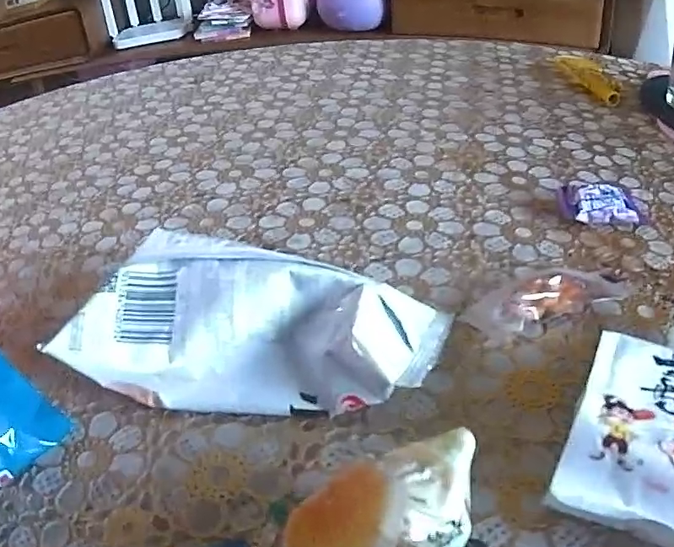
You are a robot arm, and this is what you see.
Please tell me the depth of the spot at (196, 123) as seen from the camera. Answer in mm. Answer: 394 millimetres
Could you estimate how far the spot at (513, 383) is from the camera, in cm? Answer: 20.5 centimetres
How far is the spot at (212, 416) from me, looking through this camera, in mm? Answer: 205 millimetres
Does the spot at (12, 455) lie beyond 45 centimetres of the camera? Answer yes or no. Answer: no
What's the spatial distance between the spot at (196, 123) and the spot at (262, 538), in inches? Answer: 11.5 inches
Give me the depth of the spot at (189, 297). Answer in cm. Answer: 19.9 centimetres
